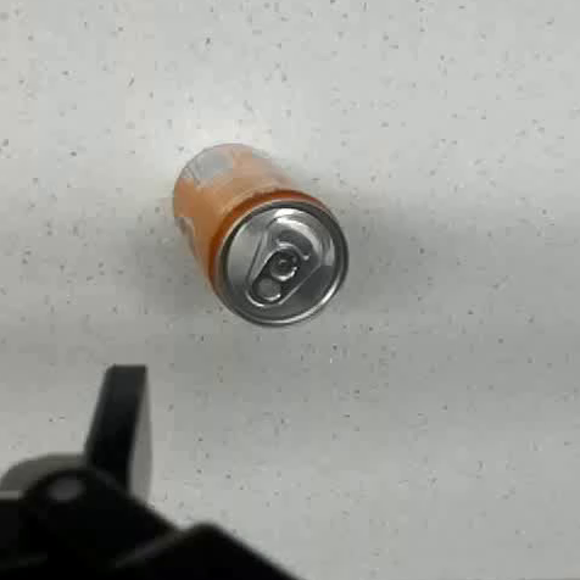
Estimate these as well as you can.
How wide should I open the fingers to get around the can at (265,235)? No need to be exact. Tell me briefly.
Maybe 5 centimeters.

